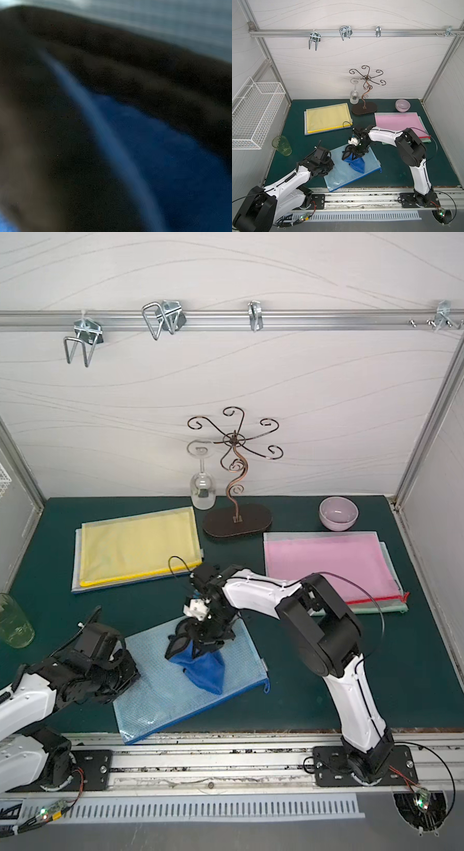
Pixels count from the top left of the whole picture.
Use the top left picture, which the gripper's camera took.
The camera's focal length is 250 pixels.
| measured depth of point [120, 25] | 0.065 metres |
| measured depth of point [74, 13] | 0.068 metres |
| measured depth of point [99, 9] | 0.065 metres |
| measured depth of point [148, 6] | 0.059 metres |
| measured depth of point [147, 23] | 0.062 metres |
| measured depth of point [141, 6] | 0.060 metres |
